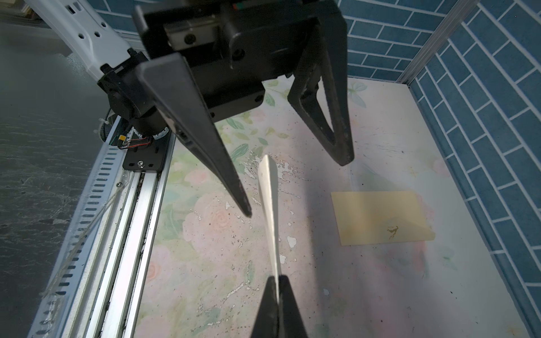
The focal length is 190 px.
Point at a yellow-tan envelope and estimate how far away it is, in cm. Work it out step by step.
Location: (377, 216)
Edge pixels: (381, 191), (385, 243)
Size in pixels = √((385 − 381)² + (243 − 191)²) = 52 px
Physical size ≈ 11.3 cm
Depth = focal length × physical size / size in pixels = 190 × 11.3 / 52 = 41.3 cm
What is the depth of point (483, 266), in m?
0.42
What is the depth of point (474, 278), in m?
0.40
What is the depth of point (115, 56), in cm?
28.1
